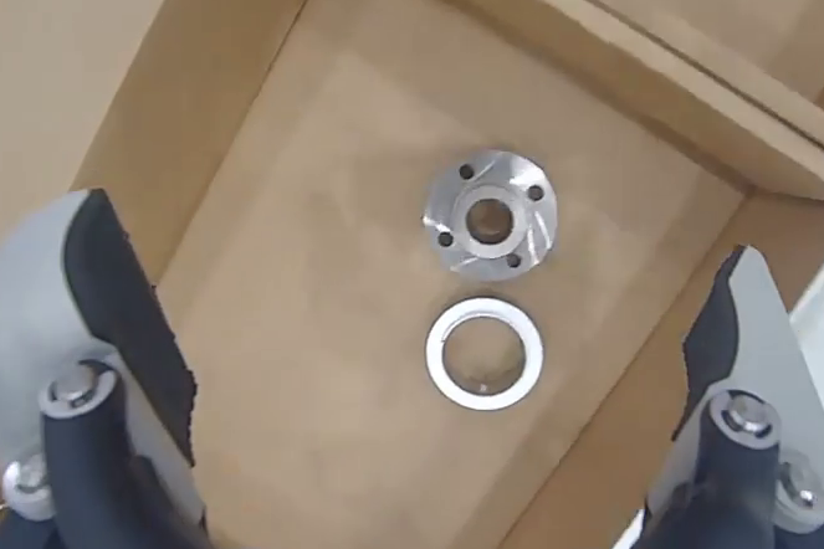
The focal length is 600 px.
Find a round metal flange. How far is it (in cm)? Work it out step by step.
Pixel: (492, 204)
Endpoints: (435, 247), (549, 185)
Size in pixels = sqrt((549 - 435)^2 + (247 - 185)^2) = 130 px
True size ≈ 5.5 cm
Depth = focal length * true size / size in pixels = 600 * 5.5 / 130 = 25.4 cm
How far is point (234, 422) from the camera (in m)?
0.284
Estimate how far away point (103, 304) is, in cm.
8.9
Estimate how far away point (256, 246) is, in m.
0.271
